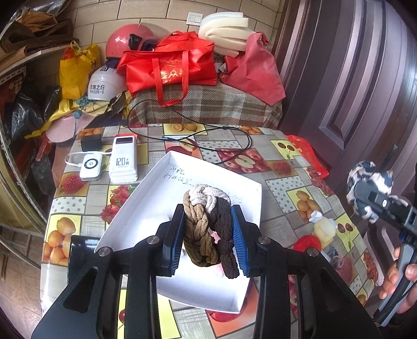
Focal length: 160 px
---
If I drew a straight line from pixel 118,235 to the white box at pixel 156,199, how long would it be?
4.5 inches
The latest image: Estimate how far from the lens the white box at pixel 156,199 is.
13.4 inches
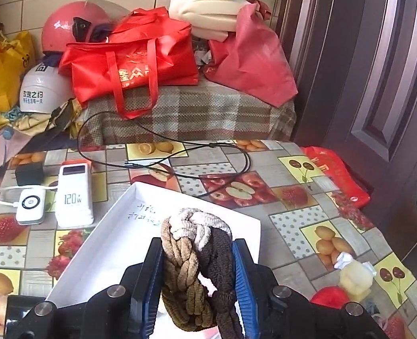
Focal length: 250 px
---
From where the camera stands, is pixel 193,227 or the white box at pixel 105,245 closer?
Pixel 193,227
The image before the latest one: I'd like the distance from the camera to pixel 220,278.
9.6 inches
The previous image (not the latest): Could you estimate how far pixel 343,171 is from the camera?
24.4 inches
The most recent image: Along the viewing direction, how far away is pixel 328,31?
27.6 inches
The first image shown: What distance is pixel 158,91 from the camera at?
22.1 inches
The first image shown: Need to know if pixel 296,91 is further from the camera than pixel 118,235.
Yes
